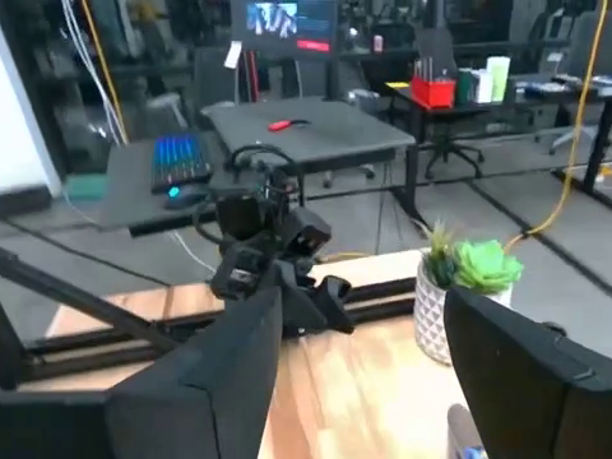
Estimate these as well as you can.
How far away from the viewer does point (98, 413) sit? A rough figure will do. 4 cm.
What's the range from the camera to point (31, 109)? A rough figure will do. 311 cm.
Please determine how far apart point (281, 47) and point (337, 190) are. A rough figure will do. 210 cm.
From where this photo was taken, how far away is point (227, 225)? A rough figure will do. 49 cm.
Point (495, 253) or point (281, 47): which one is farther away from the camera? Point (281, 47).
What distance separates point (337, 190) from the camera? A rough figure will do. 316 cm.
